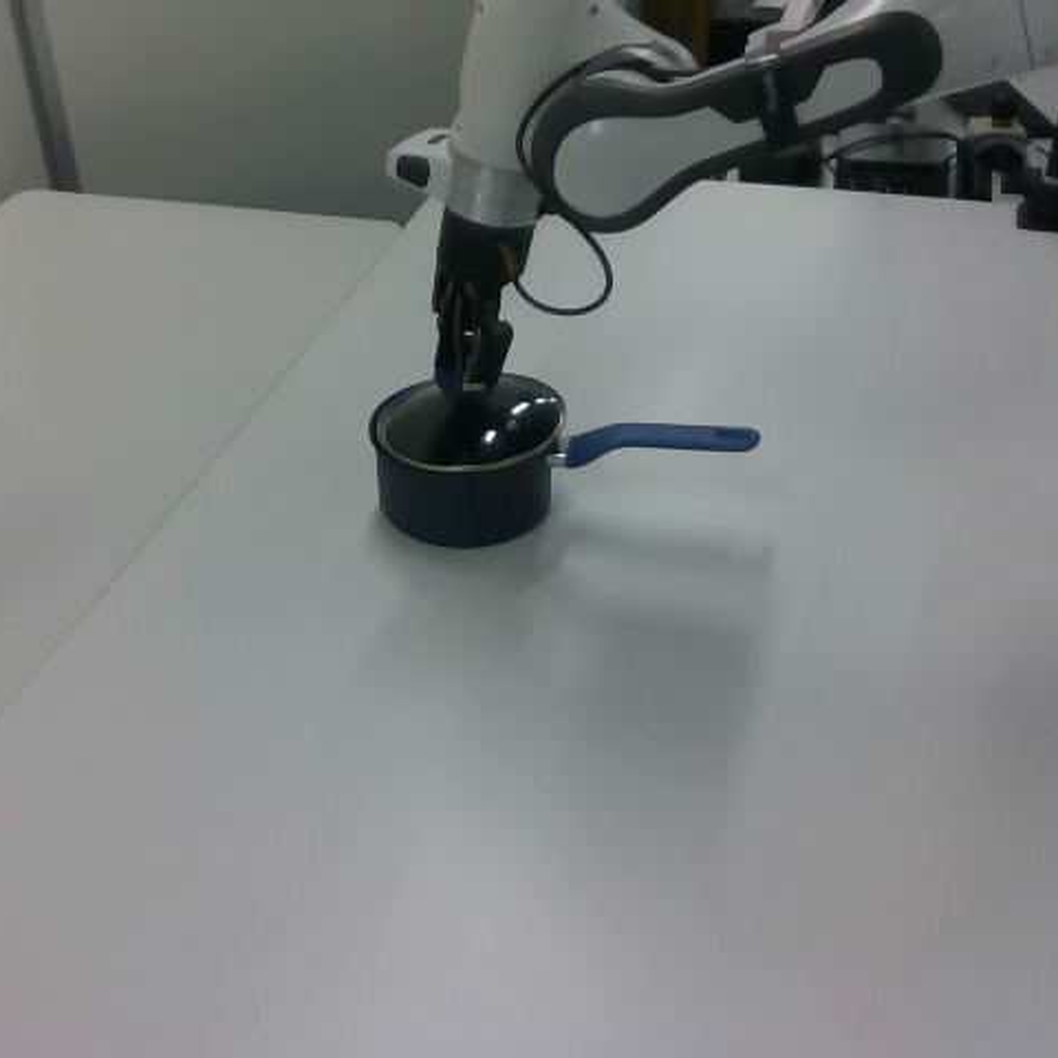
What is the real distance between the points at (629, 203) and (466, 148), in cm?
16.3
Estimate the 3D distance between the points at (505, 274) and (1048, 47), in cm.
40.3
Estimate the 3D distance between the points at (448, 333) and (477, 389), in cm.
7.2
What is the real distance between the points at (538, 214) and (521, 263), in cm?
4.6
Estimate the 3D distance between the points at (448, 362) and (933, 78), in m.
0.476
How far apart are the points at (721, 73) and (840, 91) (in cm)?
7.4
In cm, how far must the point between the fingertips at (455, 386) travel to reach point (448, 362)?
3.0
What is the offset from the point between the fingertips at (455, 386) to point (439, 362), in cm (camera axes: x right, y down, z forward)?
-1.3, -2.3, 1.6
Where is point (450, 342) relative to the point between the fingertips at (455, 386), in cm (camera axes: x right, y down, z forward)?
-0.4, -3.9, 0.4
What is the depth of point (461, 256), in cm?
105.8
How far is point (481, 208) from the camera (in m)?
1.020
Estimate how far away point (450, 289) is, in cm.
111.8
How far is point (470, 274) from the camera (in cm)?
106.3
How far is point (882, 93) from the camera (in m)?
0.832
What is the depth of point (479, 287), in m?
1.069
